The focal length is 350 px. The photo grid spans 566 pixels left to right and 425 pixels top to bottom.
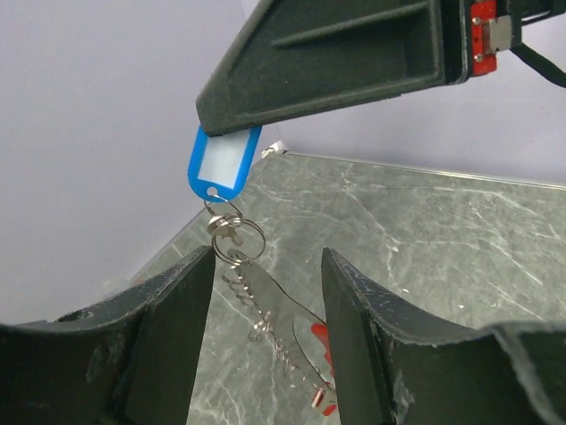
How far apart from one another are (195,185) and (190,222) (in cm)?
62.1

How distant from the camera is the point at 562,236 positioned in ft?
1.50

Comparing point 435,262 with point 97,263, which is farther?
point 97,263

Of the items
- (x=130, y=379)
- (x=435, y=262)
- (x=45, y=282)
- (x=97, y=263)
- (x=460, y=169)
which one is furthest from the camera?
(x=460, y=169)

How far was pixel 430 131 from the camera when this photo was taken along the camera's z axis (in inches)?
25.41

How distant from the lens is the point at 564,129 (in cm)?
52.1

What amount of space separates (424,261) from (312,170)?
0.33 metres

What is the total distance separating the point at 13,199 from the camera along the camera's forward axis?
18.76 inches

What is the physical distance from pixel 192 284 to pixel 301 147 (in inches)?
30.72

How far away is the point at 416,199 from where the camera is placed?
0.58m

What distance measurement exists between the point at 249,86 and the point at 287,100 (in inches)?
0.53

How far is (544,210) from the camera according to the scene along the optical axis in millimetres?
497

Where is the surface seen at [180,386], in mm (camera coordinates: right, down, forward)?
(-28, 48, 94)

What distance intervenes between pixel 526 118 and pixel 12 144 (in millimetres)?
746

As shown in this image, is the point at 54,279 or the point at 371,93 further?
the point at 54,279

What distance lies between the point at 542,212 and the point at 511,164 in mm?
135

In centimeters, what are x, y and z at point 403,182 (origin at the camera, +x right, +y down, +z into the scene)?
(21.7, -5.3, 62.8)

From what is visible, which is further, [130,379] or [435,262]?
[435,262]

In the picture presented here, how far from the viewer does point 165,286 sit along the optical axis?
97 mm

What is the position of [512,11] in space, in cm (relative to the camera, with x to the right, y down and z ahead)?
(6.5, -5.7, 9.8)

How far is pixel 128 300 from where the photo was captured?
3.41 inches

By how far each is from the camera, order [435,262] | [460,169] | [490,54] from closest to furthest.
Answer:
[490,54], [435,262], [460,169]

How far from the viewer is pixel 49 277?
1.758 ft
